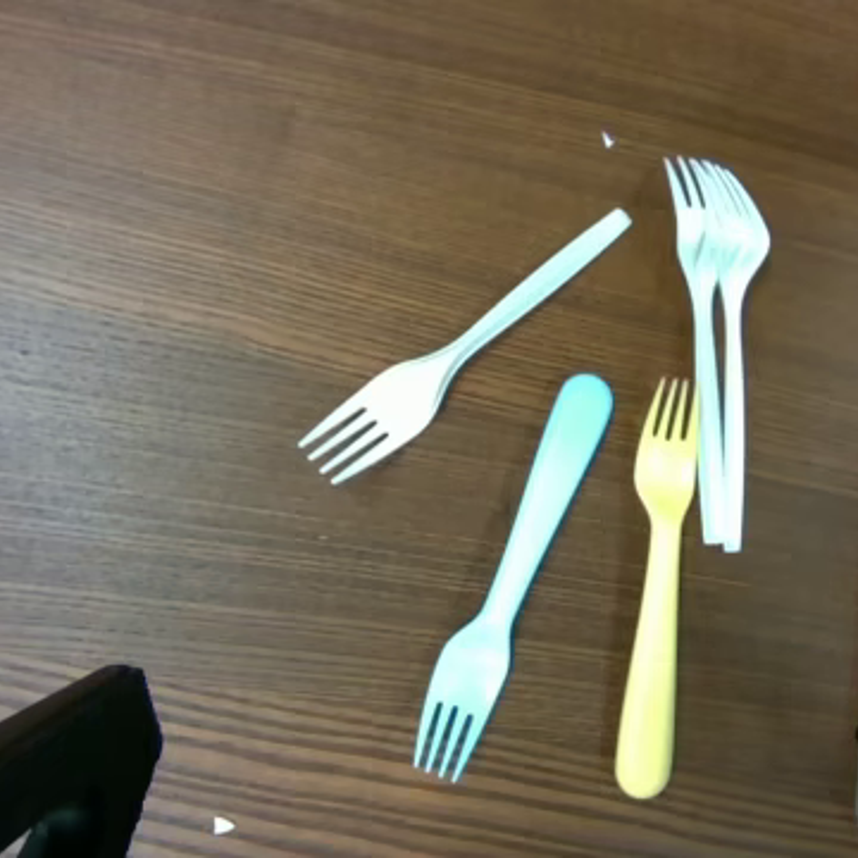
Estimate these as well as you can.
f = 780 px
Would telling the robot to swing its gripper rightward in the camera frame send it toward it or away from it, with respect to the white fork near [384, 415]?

away from it

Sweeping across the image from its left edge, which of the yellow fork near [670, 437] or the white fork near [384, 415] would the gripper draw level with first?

the white fork

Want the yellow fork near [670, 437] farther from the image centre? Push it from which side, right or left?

left

